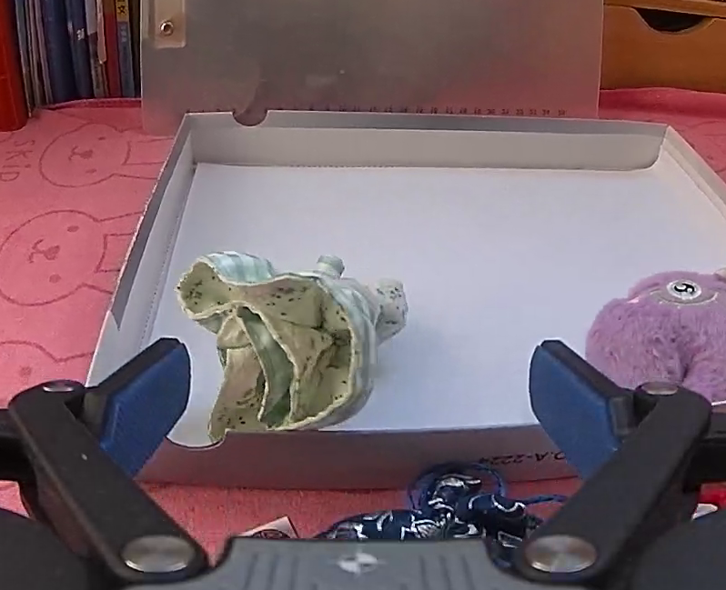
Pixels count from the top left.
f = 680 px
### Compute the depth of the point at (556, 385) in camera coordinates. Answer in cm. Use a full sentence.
By my estimate, the point at (556, 385) is 12.6 centimetres from the camera.

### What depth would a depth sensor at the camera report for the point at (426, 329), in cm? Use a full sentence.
The distance between the camera and the point at (426, 329) comes out to 29.2 centimetres.

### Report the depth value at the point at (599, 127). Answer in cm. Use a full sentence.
Measured from the camera, the point at (599, 127) is 38.8 centimetres away.

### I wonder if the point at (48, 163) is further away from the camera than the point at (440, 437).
yes

